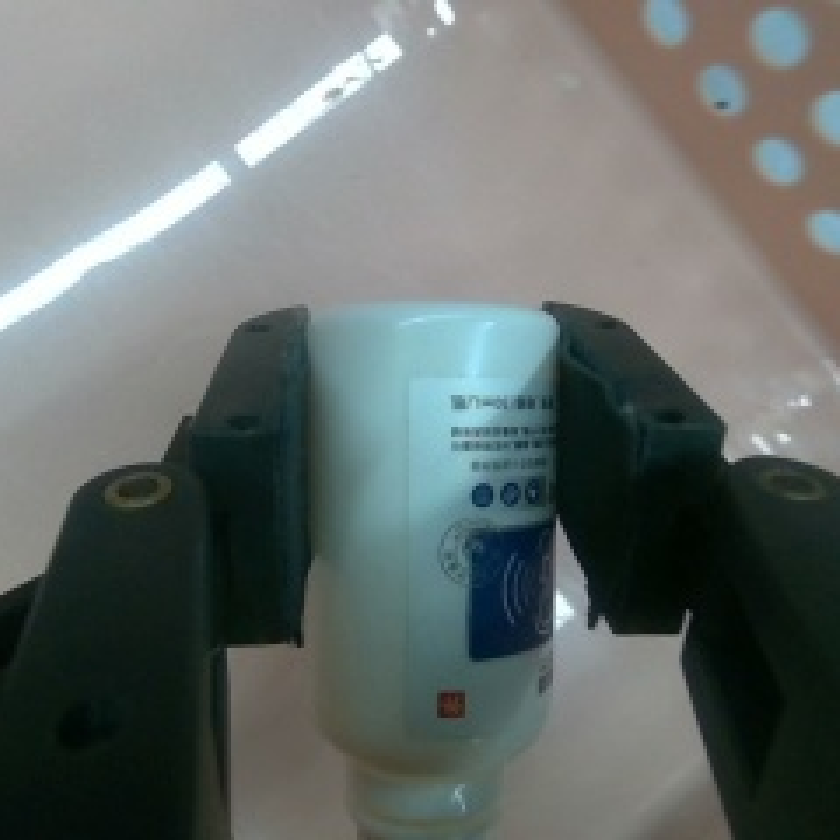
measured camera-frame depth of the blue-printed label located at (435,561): 9.2 cm.
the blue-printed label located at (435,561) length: 4.4 cm.
